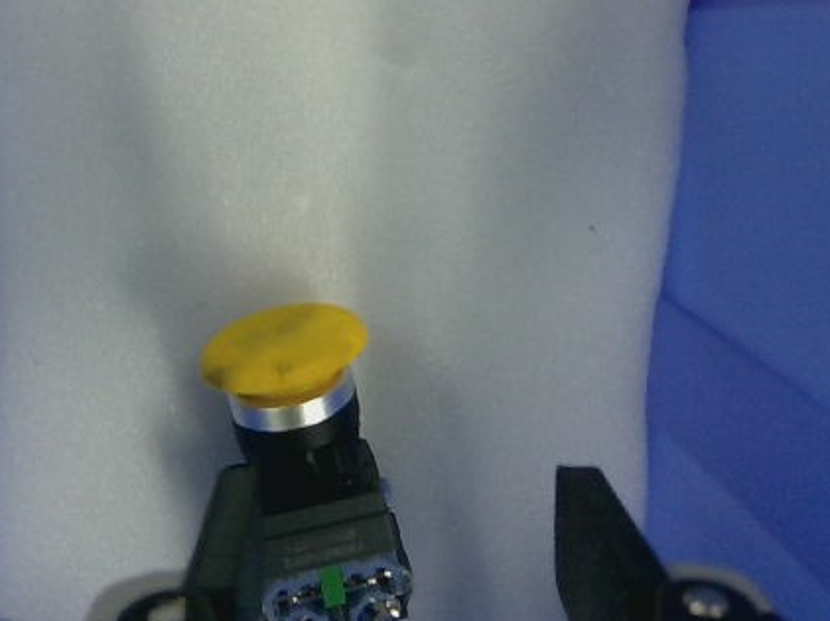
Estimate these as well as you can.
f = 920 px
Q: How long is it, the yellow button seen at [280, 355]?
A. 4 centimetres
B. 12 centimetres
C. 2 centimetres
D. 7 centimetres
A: A. 4 centimetres
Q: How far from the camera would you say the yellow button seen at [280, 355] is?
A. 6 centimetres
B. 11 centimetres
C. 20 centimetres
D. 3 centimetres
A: C. 20 centimetres
